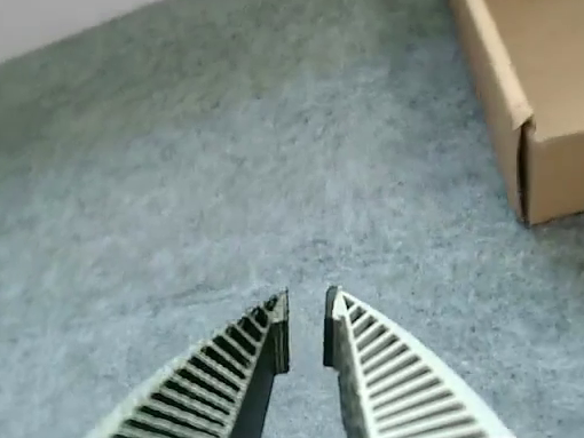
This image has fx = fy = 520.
Operator: Distance of the grey counter seen at (178,159) from the lens?
Robot: 32.9 cm
Operator: For this image, determine the depth of pixel (139,212).
Robot: 31.7 cm
Operator: From the camera, how far is pixel (402,143)?
Robot: 26.6 cm
Operator: Give the depth of pixel (412,98) relative to the camera.
Robot: 27.9 cm
Operator: Need the farther of pixel (443,180) and pixel (64,336) from the camera.
Robot: pixel (64,336)
